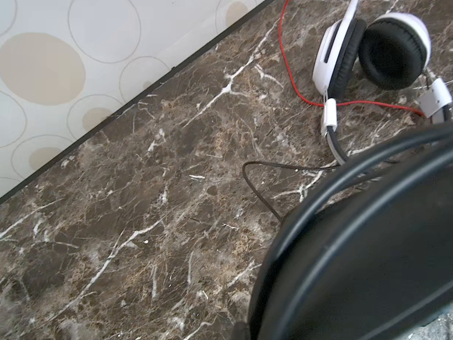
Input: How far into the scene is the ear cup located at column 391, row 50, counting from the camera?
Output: 34.0 cm
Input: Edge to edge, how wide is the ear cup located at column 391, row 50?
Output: 9.5 cm
